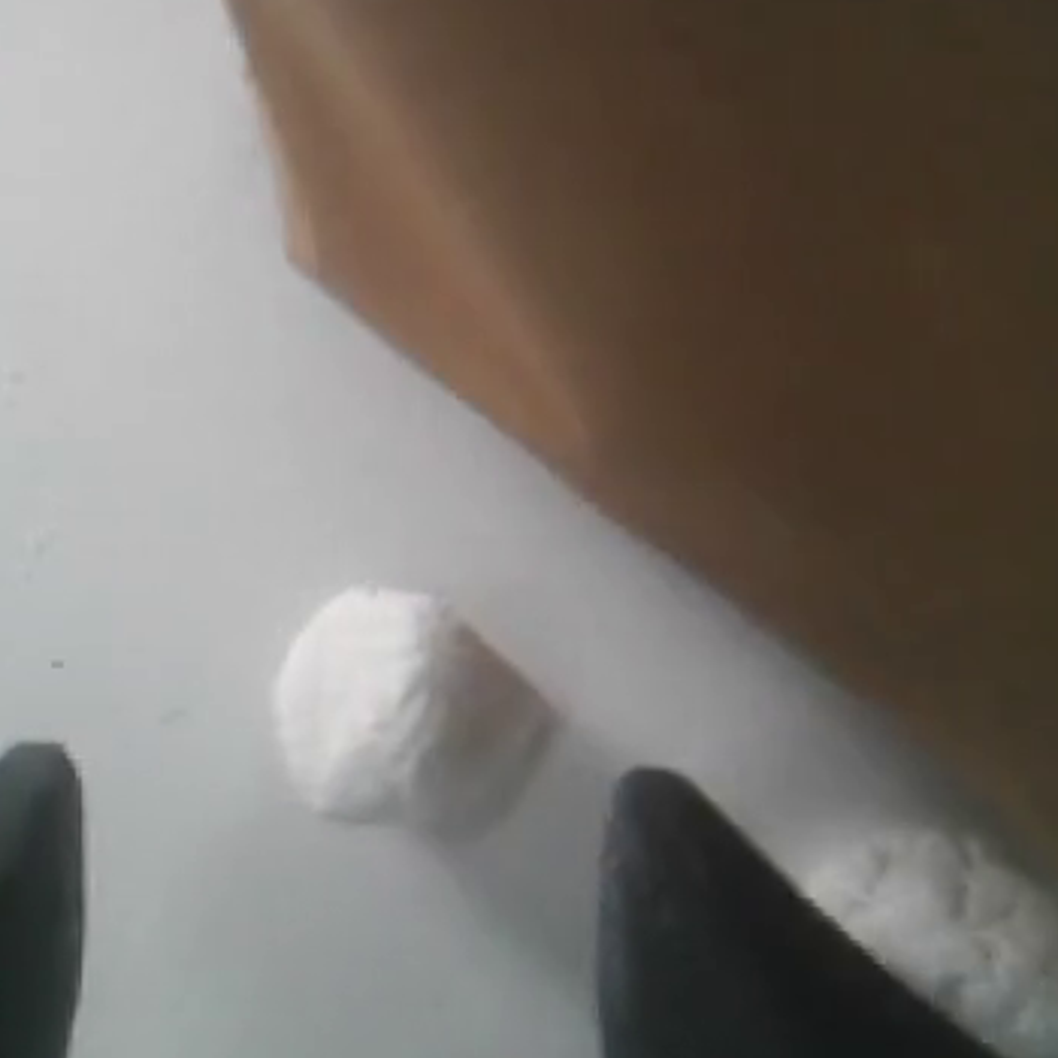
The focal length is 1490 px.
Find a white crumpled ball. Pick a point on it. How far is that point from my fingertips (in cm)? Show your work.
Where the fingertips would meet: pixel (342, 863), depth: about 12.0 cm
White crumpled ball: pixel (412, 702), depth: about 12.6 cm
Ahead = object depth - fingertip depth = 12.6 - 12.0 = 0.6 cm
Right of the fingertips: about 0.6 cm
Down from the fingertips: about -1.2 cm
Distance = sqrt(ahead^2 + right^2 + down^2) = sqrt(0.6^2 + 0.6^2 + (-1.2)^2) = 1.5 cm
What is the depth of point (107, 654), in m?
0.145
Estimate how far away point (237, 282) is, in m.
0.147
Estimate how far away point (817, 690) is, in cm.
14.0
